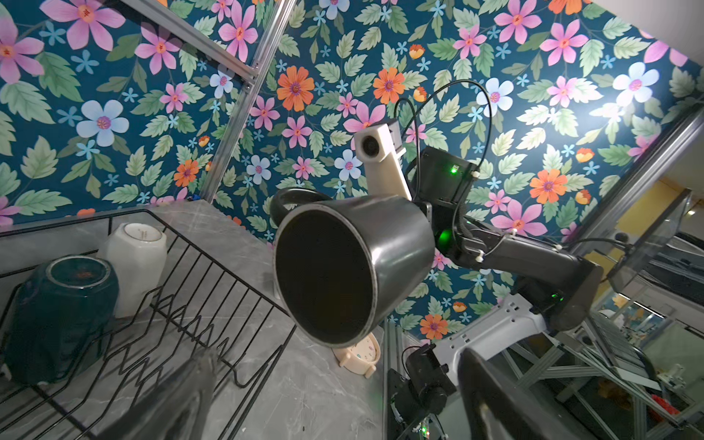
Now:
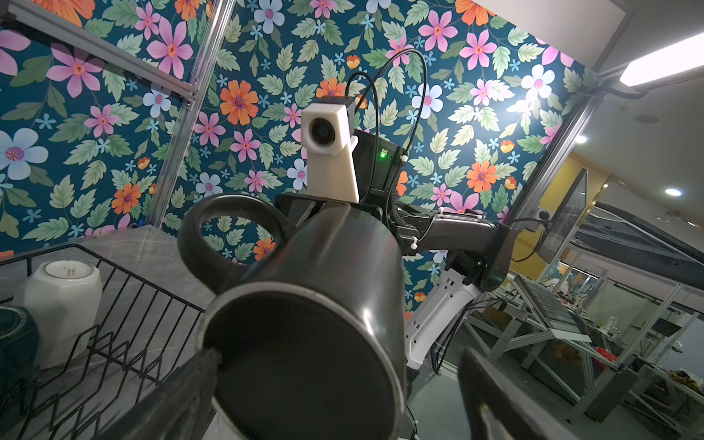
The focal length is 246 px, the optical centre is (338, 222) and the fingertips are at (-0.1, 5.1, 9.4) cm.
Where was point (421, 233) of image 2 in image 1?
[488, 248]
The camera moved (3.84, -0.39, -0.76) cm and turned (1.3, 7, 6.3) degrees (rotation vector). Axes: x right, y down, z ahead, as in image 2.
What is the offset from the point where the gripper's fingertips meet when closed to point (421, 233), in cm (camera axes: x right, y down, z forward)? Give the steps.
In image 1: (488, 248)
Lens distortion: small
Corrected for the turn = (488, 248) rotated by (-1.3, -7, -6.3) degrees = (452, 238)
Disparity in x = 452 − 421 = 31 px
Pixels from centre = 452 − 338 = 114 px
Depth = (focal length × move right − pixels from centre × move ahead) ÷ disparity = (246 × 3.84 − 114 × (-0.76)) ÷ 31 = (944.64 − (-86.64)) ÷ 31 = 1031.28 ÷ 31 = 33.3 cm
Right of the camera ≈ 11.2 cm
Down from the camera ≈ 1.3 cm
Offset = (right, down, depth) − fingertips = (11.2, 1.3, 33.3) − (-0.1, 5.1, 9.4) = (11.3, -3.8, 23.9) cm
If I closed now, would that point be between the fingertips? no
